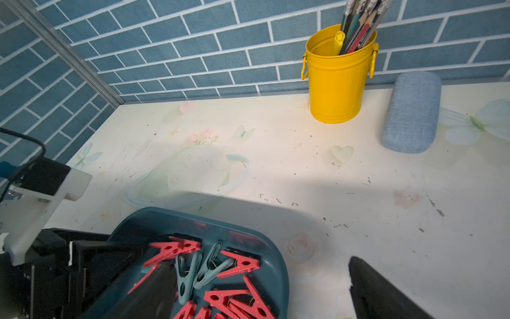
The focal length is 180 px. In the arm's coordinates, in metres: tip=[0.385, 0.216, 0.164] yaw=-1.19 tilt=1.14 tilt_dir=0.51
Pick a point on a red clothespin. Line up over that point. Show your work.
Red clothespin: at (247, 264)
Spot straight below the gripper: (283, 287)
Error right in the picture ≈ -0.056 m
Error up in the picture ≈ 0.031 m
Picture right, in the arm's axes = (cos(yaw), sin(yaw)) = (cos(-1.19), sin(-1.19)) = (0.372, -0.928)
Picture up, in the arm's axes = (-sin(yaw), cos(yaw)) = (0.928, 0.372)
Move = error right × picture right + error up × picture up = -0.056 × (0.372, -0.928) + 0.031 × (0.928, 0.372) = (0.008, 0.064) m
New position = tip + move = (0.385, 0.216) + (0.008, 0.064) = (0.393, 0.280) m
Length of the move = √(0.008² + 0.064²) = 0.064 m
Lined up before the move (within 0.02 m)? 0.064 ≥ 0.02, so no
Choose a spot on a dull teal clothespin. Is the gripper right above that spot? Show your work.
Dull teal clothespin: at (208, 273)
Spot straight below the gripper: (283, 287)
Error right in the picture ≈ -0.106 m
Error up in the picture ≈ 0.021 m
Picture right, in the arm's axes = (cos(yaw), sin(yaw)) = (cos(-1.19), sin(-1.19)) = (0.372, -0.928)
Picture up, in the arm's axes = (-sin(yaw), cos(yaw)) = (0.928, 0.372)
Move = error right × picture right + error up × picture up = -0.106 × (0.372, -0.928) + 0.021 × (0.928, 0.372) = (-0.020, 0.106) m
New position = tip + move = (0.385, 0.216) + (-0.020, 0.106) = (0.365, 0.322) m
Length of the move = √((-0.020)² + 0.106²) = 0.108 m
Lined up (within 0.02 m)? 0.108 ≥ 0.02, so no
